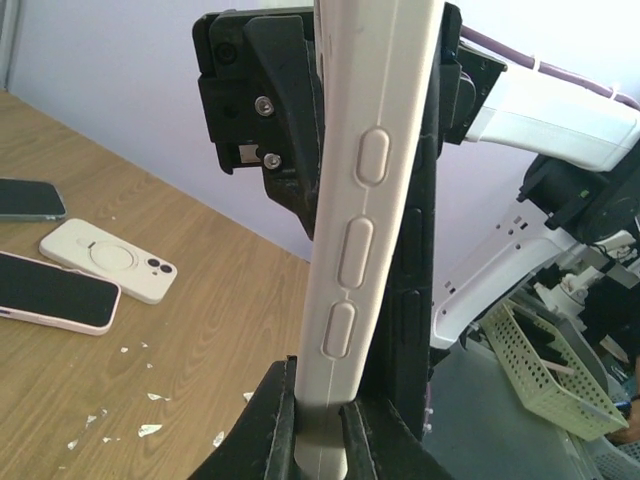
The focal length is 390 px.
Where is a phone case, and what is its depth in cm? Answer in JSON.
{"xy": [78, 245], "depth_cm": 47.3}
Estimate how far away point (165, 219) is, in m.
0.620
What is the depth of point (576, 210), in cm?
37.4
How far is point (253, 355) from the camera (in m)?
0.508
